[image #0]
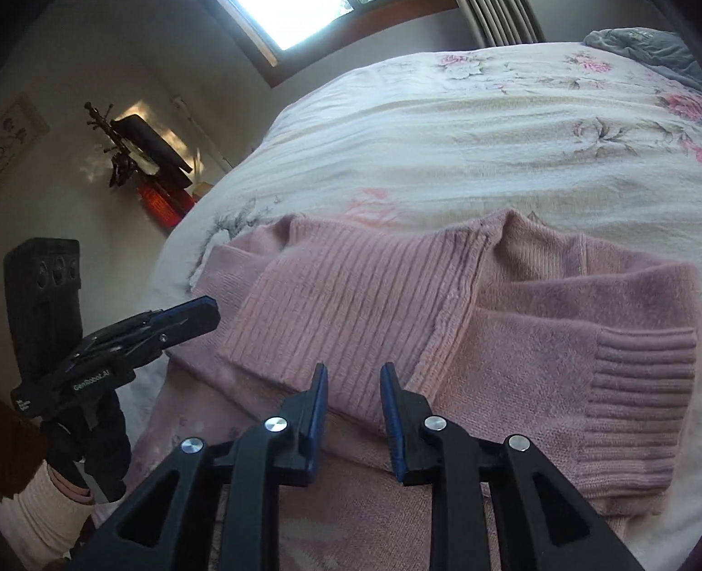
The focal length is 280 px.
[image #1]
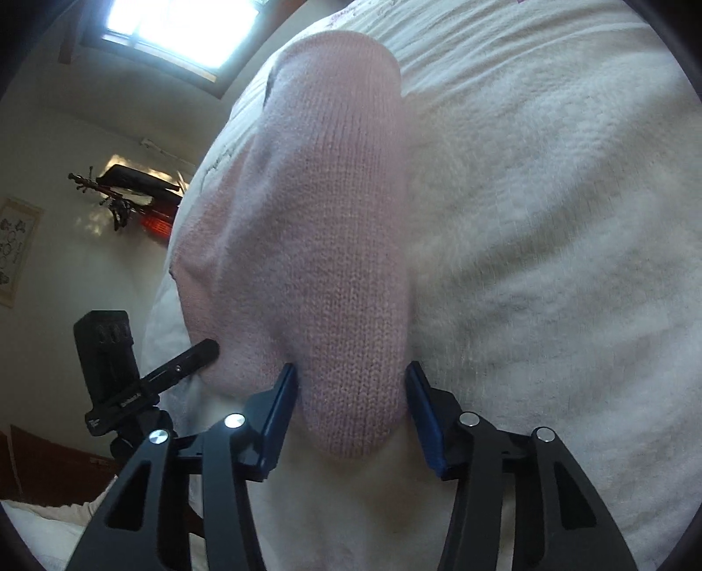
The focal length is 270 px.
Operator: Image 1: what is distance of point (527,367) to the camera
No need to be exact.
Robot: 95 mm
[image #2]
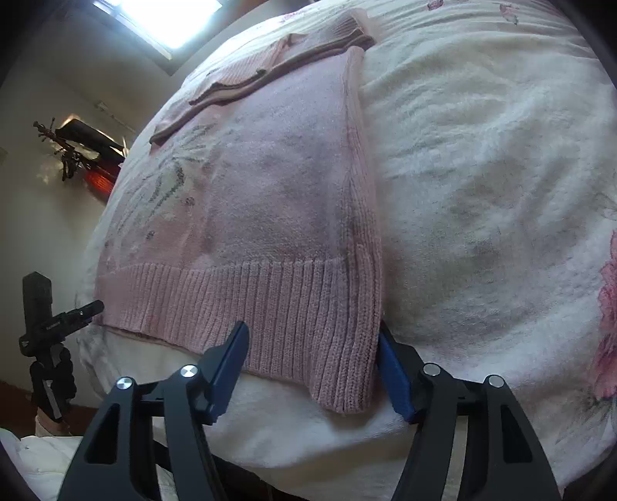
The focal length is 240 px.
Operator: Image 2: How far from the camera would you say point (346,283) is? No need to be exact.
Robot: 120 mm
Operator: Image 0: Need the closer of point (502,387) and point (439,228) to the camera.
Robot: Point (502,387)
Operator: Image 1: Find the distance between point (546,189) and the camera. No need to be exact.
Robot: 100 mm
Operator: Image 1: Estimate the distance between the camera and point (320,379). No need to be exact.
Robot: 118 mm
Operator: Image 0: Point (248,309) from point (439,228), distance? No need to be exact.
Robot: 171 mm
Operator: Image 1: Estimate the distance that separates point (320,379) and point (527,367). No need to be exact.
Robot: 92 mm
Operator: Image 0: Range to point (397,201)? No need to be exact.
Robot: 258 mm
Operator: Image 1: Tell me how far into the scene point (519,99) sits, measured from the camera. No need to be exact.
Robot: 113 mm
